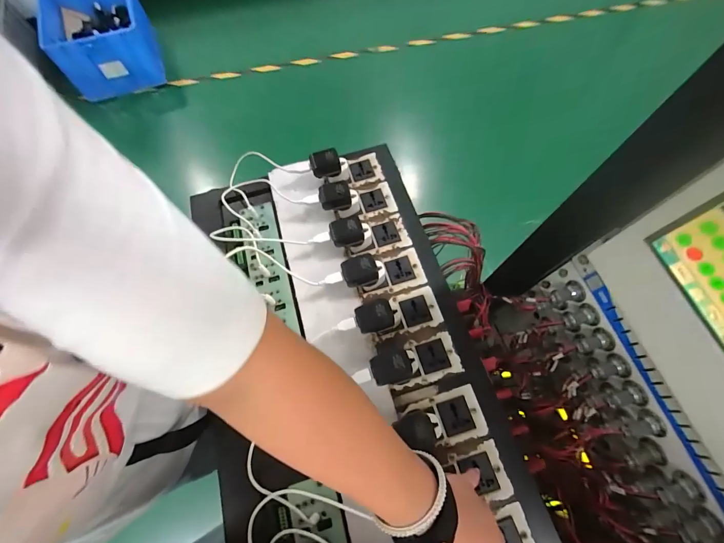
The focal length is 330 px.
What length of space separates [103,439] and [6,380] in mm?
120

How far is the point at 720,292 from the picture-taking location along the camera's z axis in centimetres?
23.7

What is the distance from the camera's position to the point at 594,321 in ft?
1.40

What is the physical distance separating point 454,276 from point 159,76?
221.3 centimetres

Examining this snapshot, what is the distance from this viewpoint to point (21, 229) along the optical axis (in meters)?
0.12

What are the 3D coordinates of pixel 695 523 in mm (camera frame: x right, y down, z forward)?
(352, 266, 346)

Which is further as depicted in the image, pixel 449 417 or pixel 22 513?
pixel 449 417

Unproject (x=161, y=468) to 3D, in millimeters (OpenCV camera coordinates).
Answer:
(-255, 250, 415)

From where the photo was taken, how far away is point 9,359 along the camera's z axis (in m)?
0.14

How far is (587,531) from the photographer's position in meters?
0.49

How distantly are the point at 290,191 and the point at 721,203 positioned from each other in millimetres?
533

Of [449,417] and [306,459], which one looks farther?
[449,417]

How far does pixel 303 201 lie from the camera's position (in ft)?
1.75

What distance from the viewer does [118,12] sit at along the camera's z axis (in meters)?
1.92

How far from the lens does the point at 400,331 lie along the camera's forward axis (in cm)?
48.3

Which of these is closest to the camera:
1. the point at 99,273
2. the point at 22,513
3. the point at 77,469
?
the point at 99,273

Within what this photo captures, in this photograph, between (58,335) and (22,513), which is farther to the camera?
(22,513)

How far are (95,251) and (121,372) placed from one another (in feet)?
0.23

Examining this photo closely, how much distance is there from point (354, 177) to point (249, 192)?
19.4 centimetres

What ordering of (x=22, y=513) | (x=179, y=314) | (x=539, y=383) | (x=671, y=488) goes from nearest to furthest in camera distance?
(x=179, y=314), (x=22, y=513), (x=671, y=488), (x=539, y=383)

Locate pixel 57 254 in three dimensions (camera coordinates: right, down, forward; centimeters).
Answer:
(-11.8, -0.7, 12.6)

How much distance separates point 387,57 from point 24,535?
2589 millimetres

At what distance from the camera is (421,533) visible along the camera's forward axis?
0.837 feet
